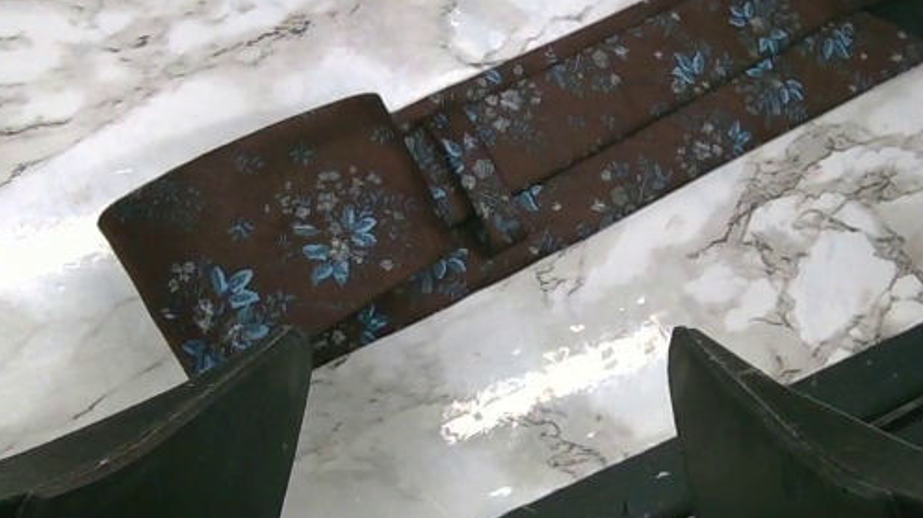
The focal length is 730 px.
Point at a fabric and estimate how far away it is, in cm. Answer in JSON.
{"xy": [351, 220], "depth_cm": 18.0}
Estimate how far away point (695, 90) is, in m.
0.268
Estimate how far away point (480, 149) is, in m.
0.228
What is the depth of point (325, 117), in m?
0.182
